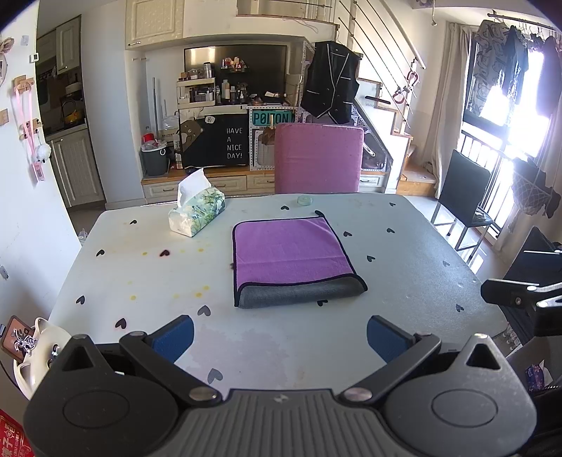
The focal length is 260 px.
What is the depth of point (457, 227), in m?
2.186
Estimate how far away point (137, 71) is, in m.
1.621
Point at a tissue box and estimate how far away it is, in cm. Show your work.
Pixel: (202, 208)
Edge pixels: (189, 199), (206, 225)
Span in pixels = √((206 - 189)² + (225 - 199)²) = 31 px
Physical span ≈ 8.9 cm
Distance from the camera = focal length × physical span / span in pixels = 260 × 8.9 / 31 = 74.6 cm
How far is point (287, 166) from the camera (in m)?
2.004
